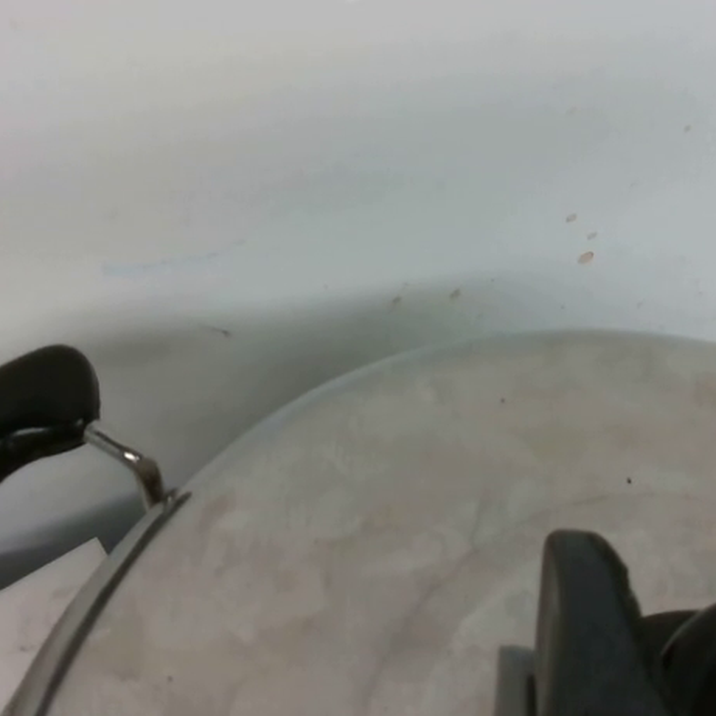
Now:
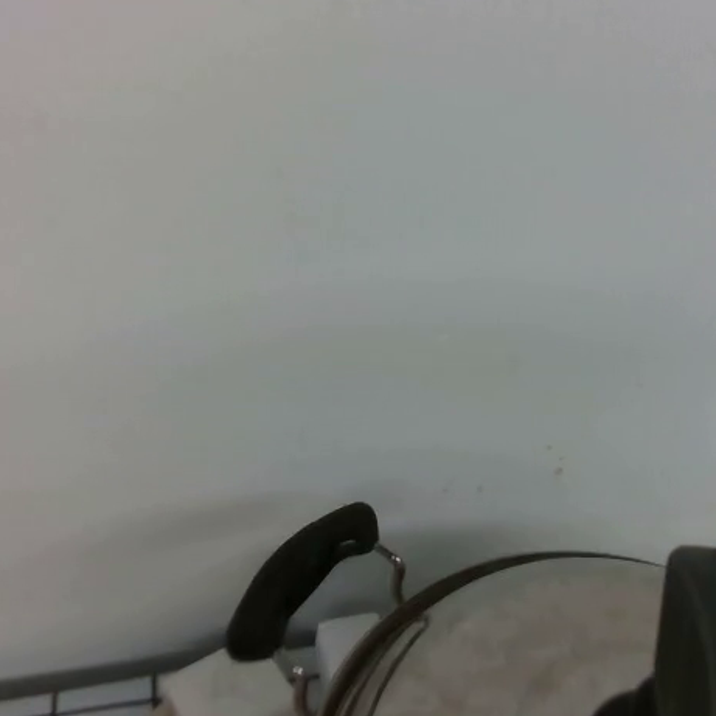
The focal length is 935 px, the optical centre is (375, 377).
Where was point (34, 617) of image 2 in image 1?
out of view
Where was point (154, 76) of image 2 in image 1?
out of view
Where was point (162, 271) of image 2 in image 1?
out of view
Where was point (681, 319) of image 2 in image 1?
out of view
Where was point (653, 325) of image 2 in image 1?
out of view
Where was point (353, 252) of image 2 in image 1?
out of view
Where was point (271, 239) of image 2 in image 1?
out of view
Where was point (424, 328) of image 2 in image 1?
out of view
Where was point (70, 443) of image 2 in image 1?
out of view
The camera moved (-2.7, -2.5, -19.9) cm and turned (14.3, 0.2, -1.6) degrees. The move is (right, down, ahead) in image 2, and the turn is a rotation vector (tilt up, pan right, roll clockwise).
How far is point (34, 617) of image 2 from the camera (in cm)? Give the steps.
Same point in image 1: out of view, so can't triangulate
Estimated depth ≈ 47.7 cm
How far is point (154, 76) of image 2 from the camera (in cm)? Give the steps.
Same point in image 1: out of view, so can't triangulate
Estimated depth ≈ 30.2 cm
